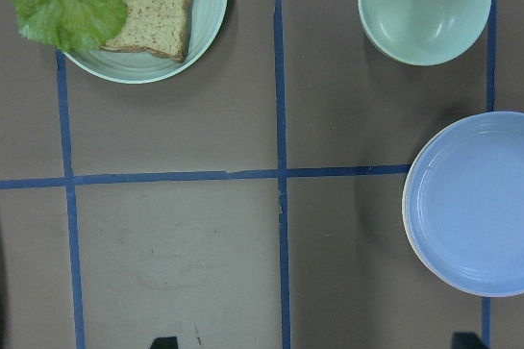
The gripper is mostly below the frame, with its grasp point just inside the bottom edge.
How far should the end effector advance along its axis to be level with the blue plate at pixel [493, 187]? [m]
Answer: approximately 0.356m
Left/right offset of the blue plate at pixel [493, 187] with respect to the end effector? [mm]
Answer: right 232mm
